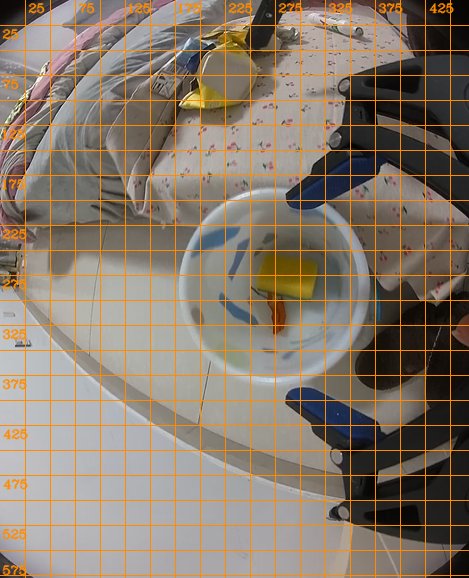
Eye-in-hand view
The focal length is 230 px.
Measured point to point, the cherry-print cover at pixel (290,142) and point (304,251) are 0.181 m apart.
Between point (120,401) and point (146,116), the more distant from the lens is point (120,401).
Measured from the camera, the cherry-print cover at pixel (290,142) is 0.189 m away.
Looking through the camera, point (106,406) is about 0.527 m away.
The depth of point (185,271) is 0.234 m.
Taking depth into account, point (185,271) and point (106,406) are 0.571 m apart.
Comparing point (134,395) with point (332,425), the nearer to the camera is point (332,425).
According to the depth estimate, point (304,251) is 0.337 m from the camera.
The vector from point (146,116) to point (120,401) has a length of 0.709 m.
